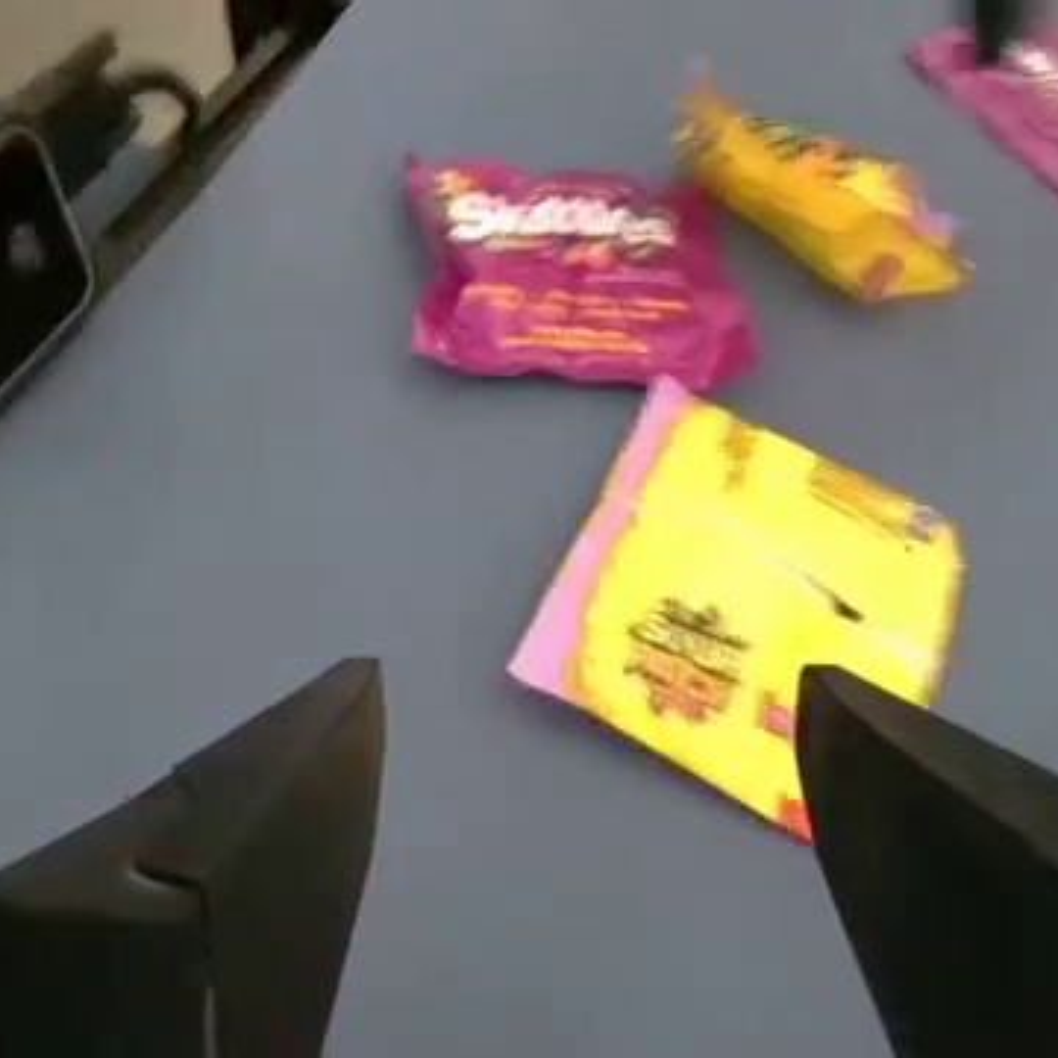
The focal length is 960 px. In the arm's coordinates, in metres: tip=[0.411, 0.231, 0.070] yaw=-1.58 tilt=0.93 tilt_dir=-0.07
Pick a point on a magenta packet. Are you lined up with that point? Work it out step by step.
Magenta packet: pixel (1030, 98)
Spot straight below the gripper: (540, 851)
Error right in the picture ≈ 0.158 m
Error up in the picture ≈ 0.234 m
Picture right, in the arm's axes = (cos(yaw), sin(yaw)) = (cos(-1.58), sin(-1.58)) = (-0.009, -1.000)
Picture up, in the arm's axes = (-sin(yaw), cos(yaw)) = (1.000, -0.009)
Move = error right × picture right + error up × picture up = 0.158 × (-0.009, -1.000) + 0.234 × (1.000, -0.009) = (0.233, -0.160) m
Target = tip + move = (0.411, 0.231) + (0.233, -0.160) = (0.644, 0.071) m
Length of the move = √(0.233² + (-0.160)²) = 0.283 m
Lined up (within 0.02 m)? 0.283 ≥ 0.02, so no
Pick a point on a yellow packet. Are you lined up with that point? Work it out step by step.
Yellow packet: pixel (836, 201)
Spot straight below the gripper: (540, 851)
Error right in the picture ≈ 0.067 m
Error up in the picture ≈ 0.140 m
Picture right, in the arm's axes = (cos(yaw), sin(yaw)) = (cos(-1.58), sin(-1.58)) = (-0.009, -1.000)
Picture up, in the arm's axes = (-sin(yaw), cos(yaw)) = (1.000, -0.009)
Move = error right × picture right + error up × picture up = 0.067 × (-0.009, -1.000) + 0.140 × (1.000, -0.009) = (0.139, -0.068) m
Target = tip + move = (0.411, 0.231) + (0.139, -0.068) = (0.550, 0.163) m
Length of the move = √(0.139² + (-0.068)²) = 0.155 m
Lined up (within 0.02 m)? 0.155 ≥ 0.02, so no
